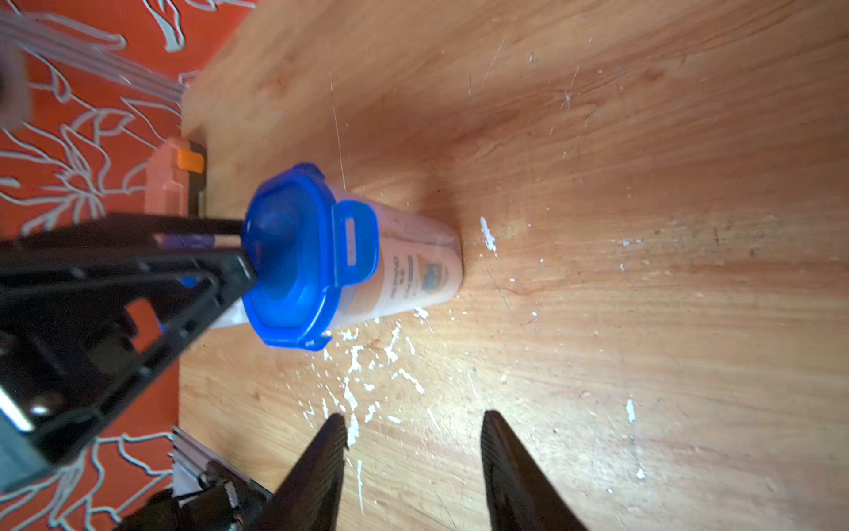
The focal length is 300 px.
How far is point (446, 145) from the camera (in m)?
0.265
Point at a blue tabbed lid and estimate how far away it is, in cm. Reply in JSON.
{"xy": [296, 227], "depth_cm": 14.2}
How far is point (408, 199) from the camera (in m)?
0.289
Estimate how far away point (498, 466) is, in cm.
8.3
